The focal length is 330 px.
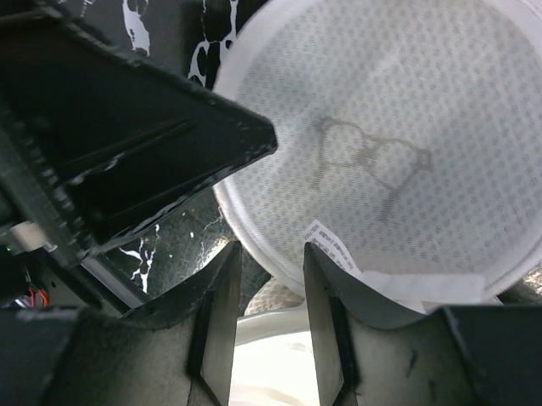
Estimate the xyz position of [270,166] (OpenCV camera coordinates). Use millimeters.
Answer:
(0, -19, 177)

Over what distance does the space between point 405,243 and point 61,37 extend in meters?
0.16

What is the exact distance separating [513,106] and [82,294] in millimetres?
335

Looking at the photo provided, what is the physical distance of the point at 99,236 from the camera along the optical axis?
10.0cm

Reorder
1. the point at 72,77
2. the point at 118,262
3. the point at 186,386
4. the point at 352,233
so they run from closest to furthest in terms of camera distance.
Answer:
1. the point at 186,386
2. the point at 72,77
3. the point at 352,233
4. the point at 118,262

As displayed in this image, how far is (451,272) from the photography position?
0.16 meters

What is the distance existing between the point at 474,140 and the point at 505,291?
0.241 ft

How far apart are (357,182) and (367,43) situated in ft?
0.20

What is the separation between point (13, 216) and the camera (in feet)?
0.30

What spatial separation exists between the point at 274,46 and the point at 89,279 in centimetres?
26.0

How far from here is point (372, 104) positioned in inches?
5.81

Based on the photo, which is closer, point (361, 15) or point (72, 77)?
point (72, 77)

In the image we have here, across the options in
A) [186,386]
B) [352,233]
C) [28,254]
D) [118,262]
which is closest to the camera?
[186,386]

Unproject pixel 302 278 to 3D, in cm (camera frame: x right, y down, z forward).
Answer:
(1.6, 3.9, 17.1)

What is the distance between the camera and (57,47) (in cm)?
9.6

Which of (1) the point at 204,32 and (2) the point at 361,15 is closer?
(2) the point at 361,15

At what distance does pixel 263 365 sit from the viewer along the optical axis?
0.622 ft

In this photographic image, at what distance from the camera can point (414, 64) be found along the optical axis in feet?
0.45

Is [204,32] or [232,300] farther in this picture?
[204,32]

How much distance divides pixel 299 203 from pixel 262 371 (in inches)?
4.04

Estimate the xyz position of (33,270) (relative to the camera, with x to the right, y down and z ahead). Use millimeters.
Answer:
(-221, 63, 309)

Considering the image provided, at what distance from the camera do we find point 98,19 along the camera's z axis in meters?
0.20

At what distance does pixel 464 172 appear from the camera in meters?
0.14
